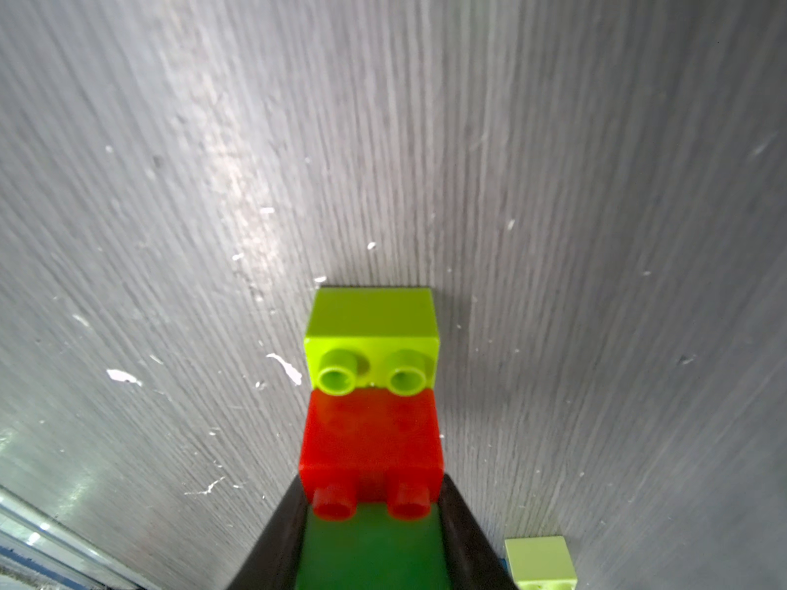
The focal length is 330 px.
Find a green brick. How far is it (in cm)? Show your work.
Position in the image: (370, 555)
Opposite edges: (301, 547), (443, 547)
Size in the image = 443 - 301 = 142 px
Real size: about 3.0 cm
Distance = focal length * real size / size in the image = 330 * 3.0 / 142 = 7.0 cm
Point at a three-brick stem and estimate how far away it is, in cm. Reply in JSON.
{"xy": [370, 437], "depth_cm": 7.5}
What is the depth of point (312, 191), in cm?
7.6
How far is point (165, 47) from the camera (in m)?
0.061
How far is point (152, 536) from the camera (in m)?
0.208
